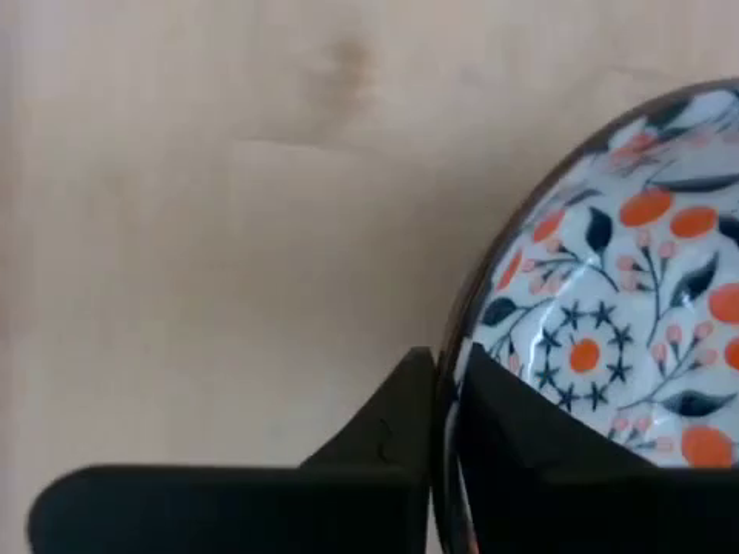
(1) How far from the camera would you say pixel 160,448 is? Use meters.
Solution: It's 0.132 meters away.
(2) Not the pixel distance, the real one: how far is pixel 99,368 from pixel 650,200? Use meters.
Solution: Somewhere around 0.142 meters.
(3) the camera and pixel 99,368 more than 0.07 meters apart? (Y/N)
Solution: Y.
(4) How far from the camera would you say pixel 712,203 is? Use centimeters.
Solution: It's roughly 11.7 centimeters from the lens.
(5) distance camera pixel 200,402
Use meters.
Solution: 0.132 meters.
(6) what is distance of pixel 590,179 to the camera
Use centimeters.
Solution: It's about 10.6 centimeters away.
